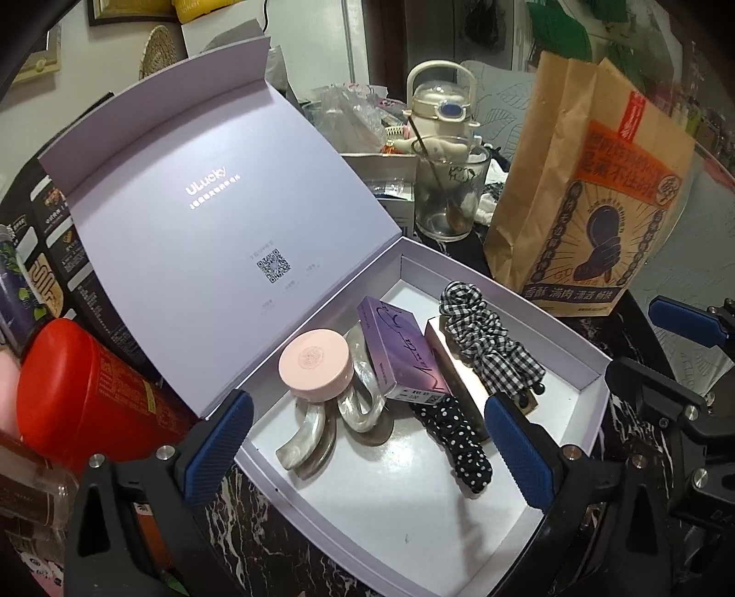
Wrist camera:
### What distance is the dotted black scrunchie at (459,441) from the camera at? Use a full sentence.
The depth at the dotted black scrunchie at (459,441) is 17.2 cm.

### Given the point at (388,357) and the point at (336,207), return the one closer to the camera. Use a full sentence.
Measured from the camera, the closer of the point at (388,357) and the point at (336,207) is the point at (388,357).

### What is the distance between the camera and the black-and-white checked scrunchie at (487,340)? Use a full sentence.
In camera coordinates, the black-and-white checked scrunchie at (487,340) has a depth of 17.5 cm.

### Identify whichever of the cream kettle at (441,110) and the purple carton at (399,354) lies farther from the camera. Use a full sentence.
Of the cream kettle at (441,110) and the purple carton at (399,354), the one with the larger depth is the cream kettle.

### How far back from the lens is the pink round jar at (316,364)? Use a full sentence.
From the lens, the pink round jar at (316,364) is about 17.8 cm away.

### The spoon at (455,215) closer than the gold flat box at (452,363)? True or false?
False.

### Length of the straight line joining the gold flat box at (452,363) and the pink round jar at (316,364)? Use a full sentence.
The vector from the gold flat box at (452,363) to the pink round jar at (316,364) has a length of 9.4 cm.

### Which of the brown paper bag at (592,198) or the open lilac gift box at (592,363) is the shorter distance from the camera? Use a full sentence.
For the brown paper bag at (592,198) versus the open lilac gift box at (592,363), closer to the camera is the brown paper bag.

